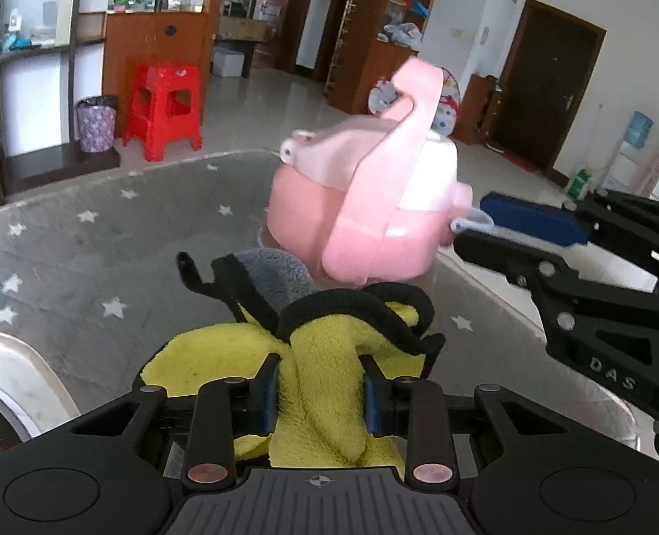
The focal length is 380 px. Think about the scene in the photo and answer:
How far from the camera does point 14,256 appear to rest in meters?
0.293

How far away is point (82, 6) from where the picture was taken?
4.177ft

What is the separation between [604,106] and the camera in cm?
304.0

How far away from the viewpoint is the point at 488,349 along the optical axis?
0.366 metres

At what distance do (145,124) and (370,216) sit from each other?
2110mm

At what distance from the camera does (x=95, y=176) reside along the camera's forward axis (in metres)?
1.630

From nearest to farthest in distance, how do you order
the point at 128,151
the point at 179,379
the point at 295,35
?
the point at 179,379, the point at 128,151, the point at 295,35

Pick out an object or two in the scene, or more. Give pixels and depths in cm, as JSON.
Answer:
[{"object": "bin", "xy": [94, 121], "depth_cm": 158.4}, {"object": "pink-lidded bottle", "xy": [363, 211], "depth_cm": 14.8}, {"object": "yellow cloth", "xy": [322, 370], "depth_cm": 11.0}, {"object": "red stool", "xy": [163, 108], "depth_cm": 176.9}, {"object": "grey star-patterned table", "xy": [65, 262], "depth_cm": 31.0}]

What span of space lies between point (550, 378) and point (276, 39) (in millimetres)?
5382

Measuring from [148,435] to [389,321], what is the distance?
0.085m

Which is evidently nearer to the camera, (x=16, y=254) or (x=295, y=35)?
(x=16, y=254)

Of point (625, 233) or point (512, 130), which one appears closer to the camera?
point (625, 233)

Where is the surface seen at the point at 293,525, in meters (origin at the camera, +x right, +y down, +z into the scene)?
(-0.005, 0.042, 0.052)

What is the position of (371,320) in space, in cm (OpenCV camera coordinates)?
(1.4, 1.7, 12.4)

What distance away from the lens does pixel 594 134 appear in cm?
323.8

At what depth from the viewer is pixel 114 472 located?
2.20 inches

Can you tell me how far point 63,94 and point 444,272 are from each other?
208.0 centimetres

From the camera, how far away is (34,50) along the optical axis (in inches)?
43.41
